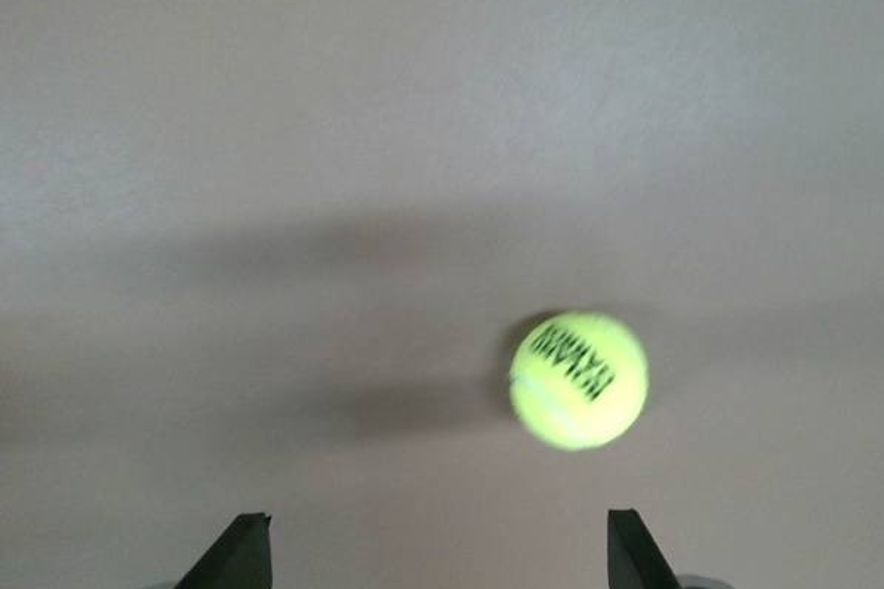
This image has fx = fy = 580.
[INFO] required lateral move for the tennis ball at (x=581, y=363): right
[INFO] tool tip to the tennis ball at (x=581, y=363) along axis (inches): 4.0
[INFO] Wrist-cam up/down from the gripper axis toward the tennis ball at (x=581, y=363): up
